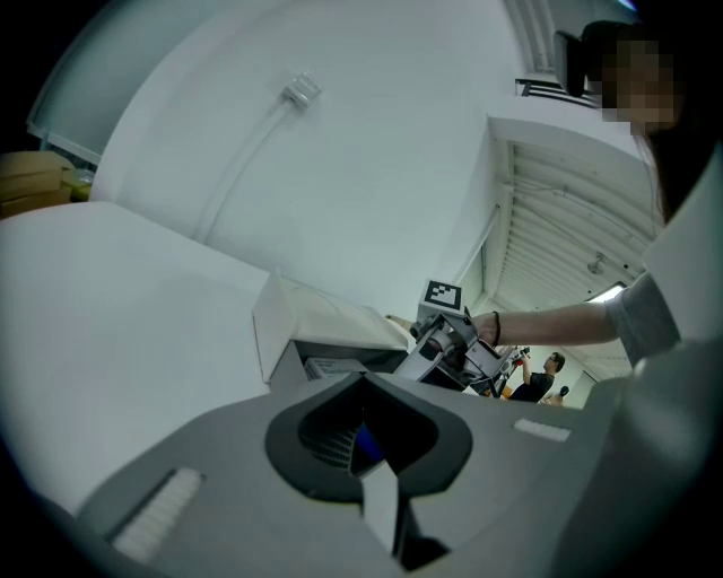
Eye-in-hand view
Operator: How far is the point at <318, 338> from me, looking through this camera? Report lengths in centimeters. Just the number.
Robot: 16.7
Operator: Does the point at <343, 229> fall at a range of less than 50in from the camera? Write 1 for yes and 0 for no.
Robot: 1
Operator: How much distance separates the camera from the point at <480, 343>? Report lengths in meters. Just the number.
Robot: 0.213
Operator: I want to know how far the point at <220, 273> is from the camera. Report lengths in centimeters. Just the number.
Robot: 28.0
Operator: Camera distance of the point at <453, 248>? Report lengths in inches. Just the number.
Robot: 52.9
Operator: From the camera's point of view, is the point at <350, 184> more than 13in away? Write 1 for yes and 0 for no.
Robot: 1
